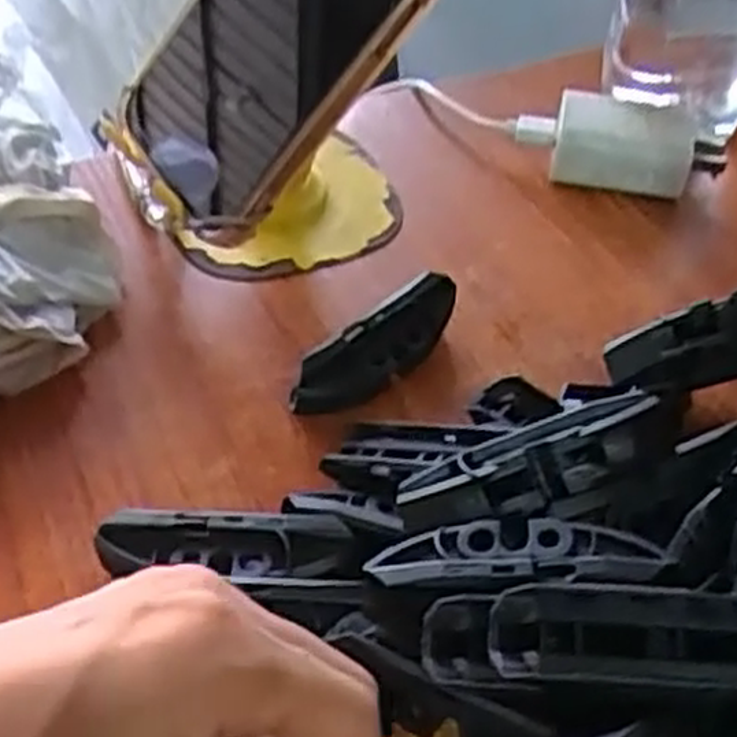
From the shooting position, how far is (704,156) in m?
0.450

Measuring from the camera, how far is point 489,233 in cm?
42.1

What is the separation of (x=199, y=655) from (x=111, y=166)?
0.941ft

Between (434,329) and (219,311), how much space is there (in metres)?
0.082

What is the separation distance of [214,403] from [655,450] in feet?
0.465

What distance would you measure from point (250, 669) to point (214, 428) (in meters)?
0.154

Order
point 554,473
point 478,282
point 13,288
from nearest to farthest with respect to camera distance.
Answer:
point 554,473, point 13,288, point 478,282

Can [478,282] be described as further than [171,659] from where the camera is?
Yes

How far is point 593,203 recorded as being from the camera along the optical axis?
1.444ft

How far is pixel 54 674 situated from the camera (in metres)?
0.182

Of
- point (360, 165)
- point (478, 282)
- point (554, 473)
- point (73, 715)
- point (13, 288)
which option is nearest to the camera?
point (73, 715)

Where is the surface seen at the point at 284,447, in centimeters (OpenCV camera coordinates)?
(-2.7, 2.5, 33.6)

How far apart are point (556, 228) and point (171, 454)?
186mm

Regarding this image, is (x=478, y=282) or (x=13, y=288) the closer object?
(x=13, y=288)

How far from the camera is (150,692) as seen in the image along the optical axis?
0.588 ft

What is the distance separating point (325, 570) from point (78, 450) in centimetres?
10.0

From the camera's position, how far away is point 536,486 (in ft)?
0.882

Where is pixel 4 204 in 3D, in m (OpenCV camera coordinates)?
(-0.124, -0.056, 0.363)

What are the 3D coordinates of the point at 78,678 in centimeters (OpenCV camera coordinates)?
(-5.1, 5.5, 18.0)

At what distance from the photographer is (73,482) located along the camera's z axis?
322 millimetres

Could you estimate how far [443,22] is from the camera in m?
1.251

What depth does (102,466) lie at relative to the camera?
32.6 centimetres

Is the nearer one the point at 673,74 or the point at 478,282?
the point at 478,282
